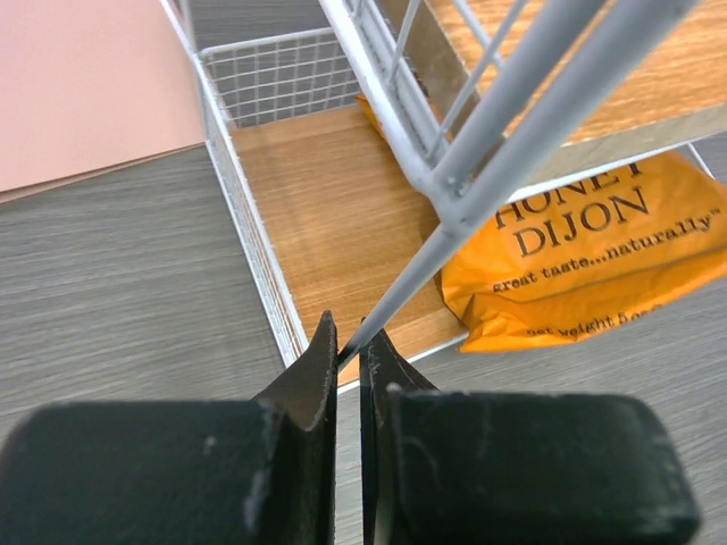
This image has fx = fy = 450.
Question: Which is farther out, the spot at (258, 351) or the spot at (498, 395)?
Answer: the spot at (258, 351)

Question: What distance separates the spot at (9, 335) from the camera?
Answer: 246mm

Question: How far from the camera would you say the spot at (352, 231) is?
Answer: 307mm

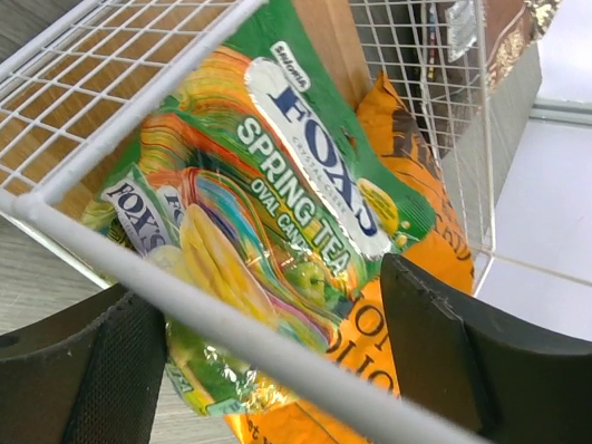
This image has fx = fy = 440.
Question: Which is farther out, the spot at (546, 204) or the spot at (416, 103)?
Answer: the spot at (546, 204)

Question: What distance separates the spot at (348, 70) from the camera?
Answer: 265mm

Question: How far from the camera would you say the spot at (540, 10) is?
Answer: 400mm

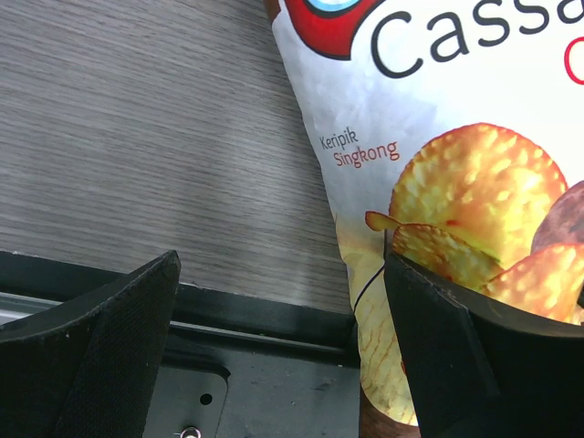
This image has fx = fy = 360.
Question: Which is farther out, the spot at (487, 129) or the spot at (119, 114)?
Answer: the spot at (119, 114)

Question: What distance separates the spot at (449, 163) from the camera?
Answer: 113mm

Question: How far from the camera would you say the spot at (82, 38) is?
Answer: 157mm

